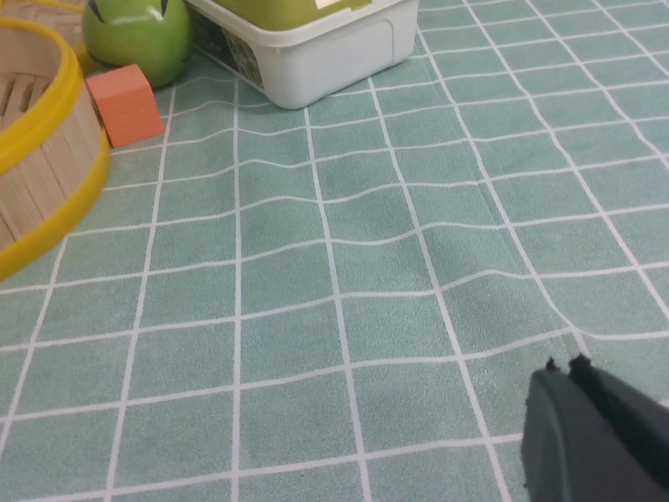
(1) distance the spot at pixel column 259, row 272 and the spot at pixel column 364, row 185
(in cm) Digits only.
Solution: 8.7
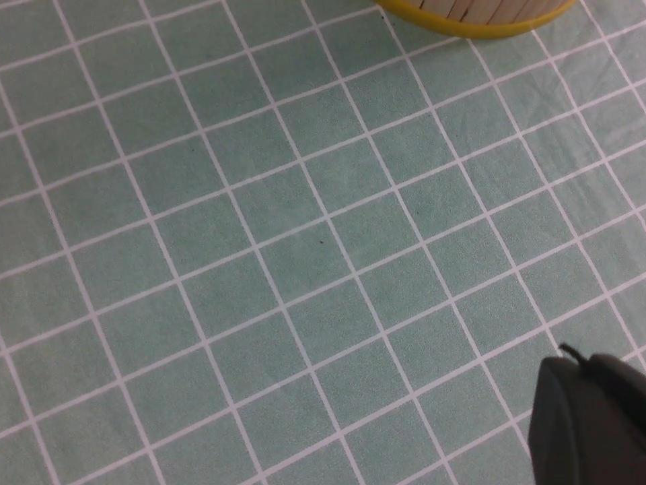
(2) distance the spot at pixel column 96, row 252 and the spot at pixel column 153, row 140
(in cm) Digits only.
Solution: 7.7
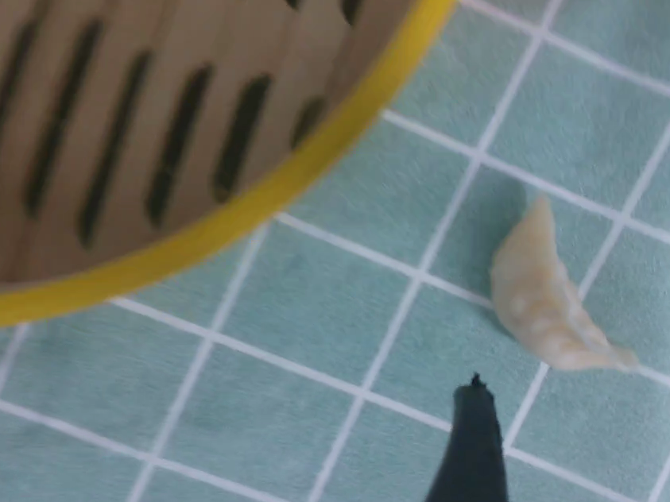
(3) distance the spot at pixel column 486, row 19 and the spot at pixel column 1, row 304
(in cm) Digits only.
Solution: 15.1
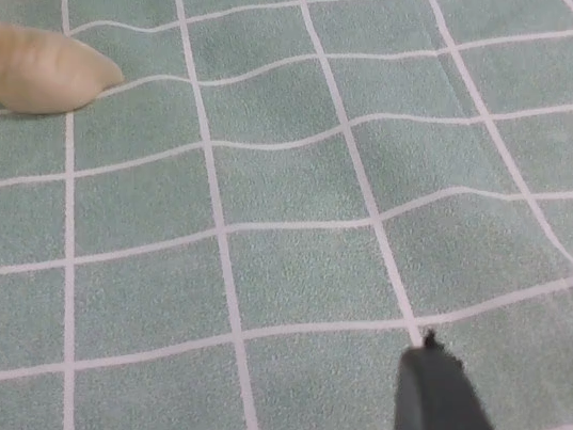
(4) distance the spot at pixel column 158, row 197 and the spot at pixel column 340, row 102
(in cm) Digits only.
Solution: 7.5
